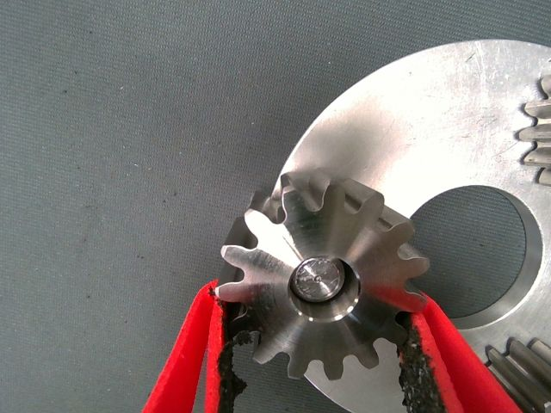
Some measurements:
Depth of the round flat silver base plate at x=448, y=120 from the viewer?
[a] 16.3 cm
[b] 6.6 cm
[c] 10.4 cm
[c]
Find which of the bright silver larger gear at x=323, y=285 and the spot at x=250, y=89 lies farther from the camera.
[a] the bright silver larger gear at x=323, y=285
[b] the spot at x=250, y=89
[b]
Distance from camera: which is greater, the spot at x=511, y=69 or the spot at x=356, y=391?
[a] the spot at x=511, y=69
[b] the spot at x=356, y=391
[b]
